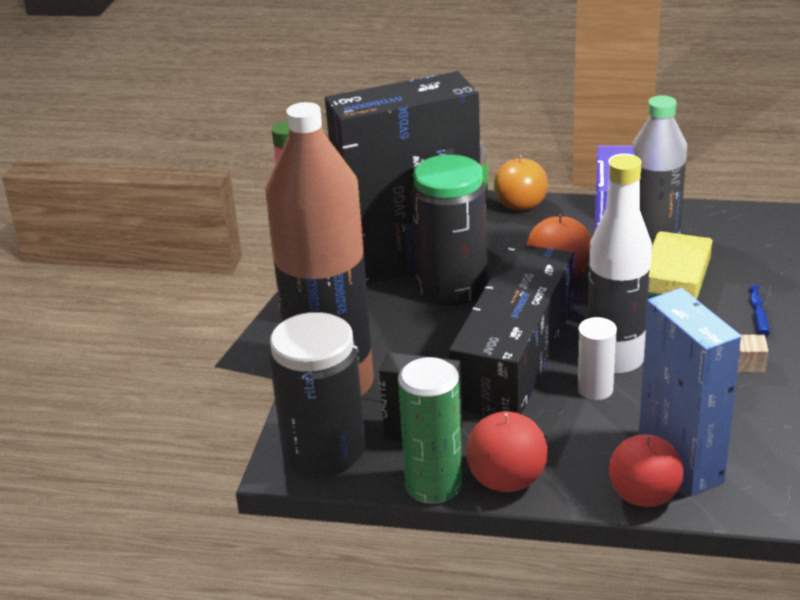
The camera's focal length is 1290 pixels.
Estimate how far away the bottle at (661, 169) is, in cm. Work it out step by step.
Real size ≈ 16.3 cm
Endpoints: (654, 97), (668, 232)
Apparent size = √((668 − 654)² + (232 − 97)²) = 136 px
Depth = focal length × real size / apparent size = 1290 × 16.3 / 136 = 154.6 cm
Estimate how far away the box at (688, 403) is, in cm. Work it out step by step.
Real size ≈ 17.9 cm
Endpoints: (683, 487), (695, 299)
Apparent size = √((695 − 683)² + (487 − 299)²) = 188 px
Depth = focal length × real size / apparent size = 1290 × 17.9 / 188 = 122.8 cm
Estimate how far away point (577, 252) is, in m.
1.447
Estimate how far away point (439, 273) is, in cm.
142.9
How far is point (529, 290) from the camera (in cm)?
134.1
